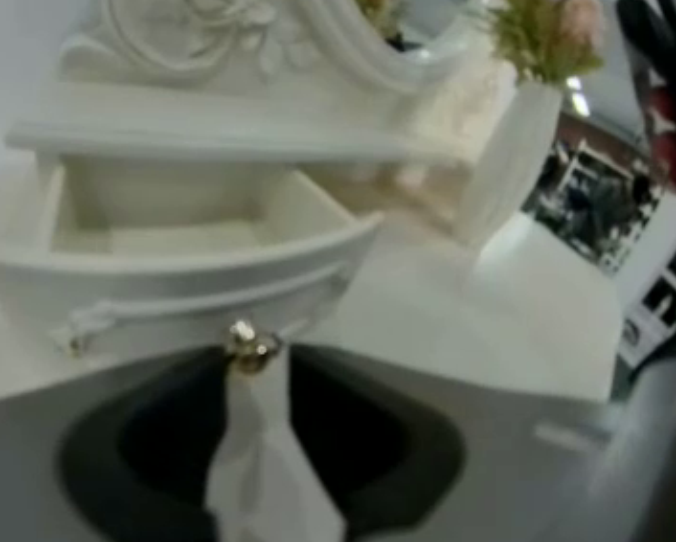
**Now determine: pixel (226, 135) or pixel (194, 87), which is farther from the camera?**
That would be pixel (194, 87).

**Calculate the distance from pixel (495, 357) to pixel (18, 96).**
About 18.2 inches apart.

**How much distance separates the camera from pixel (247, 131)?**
Approximately 5.8 inches.

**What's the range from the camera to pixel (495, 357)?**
About 9.4 inches.

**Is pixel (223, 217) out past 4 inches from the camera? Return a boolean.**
True

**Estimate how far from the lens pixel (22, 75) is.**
It's 4.2 inches away.

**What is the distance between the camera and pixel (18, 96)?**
That's 4.6 inches.

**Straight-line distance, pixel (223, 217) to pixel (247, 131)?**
~2.6 inches

